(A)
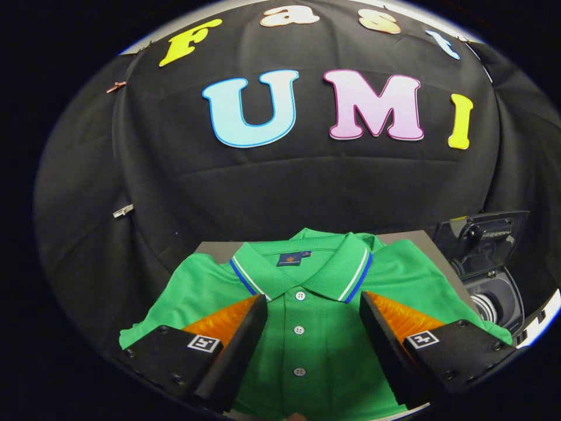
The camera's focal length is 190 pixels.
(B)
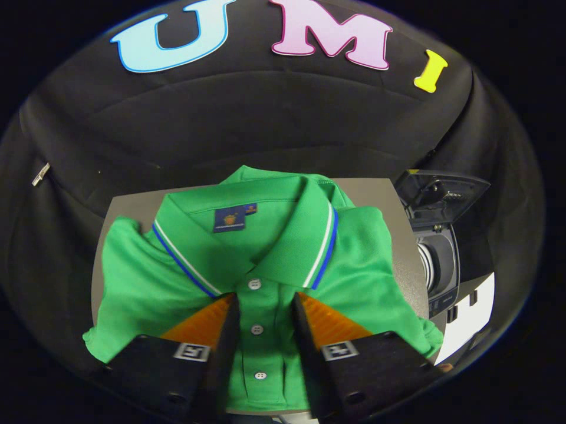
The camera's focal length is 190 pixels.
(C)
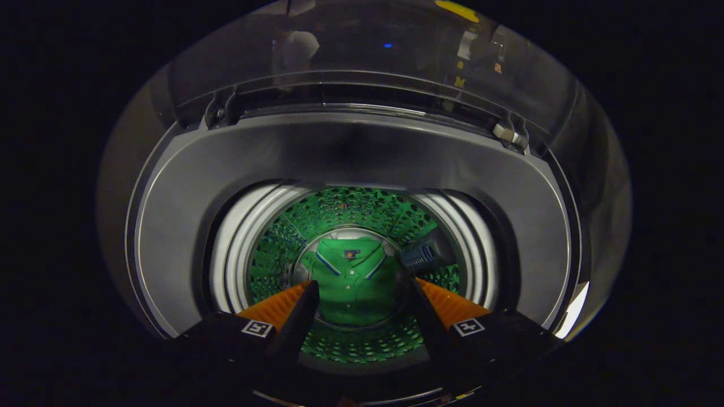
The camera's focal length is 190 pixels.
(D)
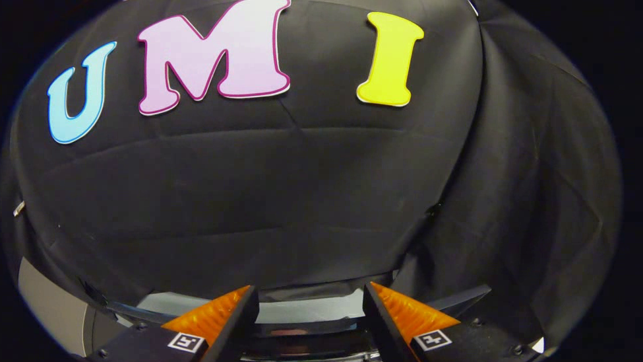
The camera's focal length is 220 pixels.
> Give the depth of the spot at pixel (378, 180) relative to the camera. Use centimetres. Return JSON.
{"estimate_cm": 62.9}
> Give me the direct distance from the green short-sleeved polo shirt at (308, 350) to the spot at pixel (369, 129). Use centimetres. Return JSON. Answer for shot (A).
{"estimate_cm": 72.6}
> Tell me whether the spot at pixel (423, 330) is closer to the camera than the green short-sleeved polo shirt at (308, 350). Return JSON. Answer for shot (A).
{"estimate": true}
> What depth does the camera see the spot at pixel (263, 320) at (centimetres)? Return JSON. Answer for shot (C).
{"estimate_cm": 7.5}
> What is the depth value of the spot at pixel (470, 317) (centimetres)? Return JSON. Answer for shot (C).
{"estimate_cm": 7.7}
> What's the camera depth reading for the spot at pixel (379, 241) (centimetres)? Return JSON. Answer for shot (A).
{"estimate_cm": 22.5}
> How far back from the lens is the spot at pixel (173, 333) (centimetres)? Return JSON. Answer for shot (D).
{"estimate_cm": 5.3}
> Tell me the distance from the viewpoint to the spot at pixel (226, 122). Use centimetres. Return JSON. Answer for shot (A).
{"estimate_cm": 60.7}
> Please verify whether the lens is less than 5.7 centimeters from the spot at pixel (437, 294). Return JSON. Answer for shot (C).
{"estimate": false}
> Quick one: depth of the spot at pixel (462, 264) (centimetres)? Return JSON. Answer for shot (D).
{"estimate_cm": 61.6}
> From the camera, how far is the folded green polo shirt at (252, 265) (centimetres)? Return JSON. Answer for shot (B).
{"estimate_cm": 14.4}
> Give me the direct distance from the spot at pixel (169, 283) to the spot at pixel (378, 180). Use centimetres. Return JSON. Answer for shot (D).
{"estimate_cm": 100.9}
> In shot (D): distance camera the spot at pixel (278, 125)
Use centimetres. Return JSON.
{"estimate_cm": 48.3}
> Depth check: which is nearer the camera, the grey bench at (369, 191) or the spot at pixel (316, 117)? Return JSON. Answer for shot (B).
{"estimate": "grey bench at (369, 191)"}
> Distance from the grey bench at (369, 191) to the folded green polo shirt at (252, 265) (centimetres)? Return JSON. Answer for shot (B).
{"estimate_cm": 18.2}
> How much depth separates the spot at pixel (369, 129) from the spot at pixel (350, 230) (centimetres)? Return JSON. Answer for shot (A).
{"estimate_cm": 22.6}
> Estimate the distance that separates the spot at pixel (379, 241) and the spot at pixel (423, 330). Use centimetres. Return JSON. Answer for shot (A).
{"estimate_cm": 17.7}
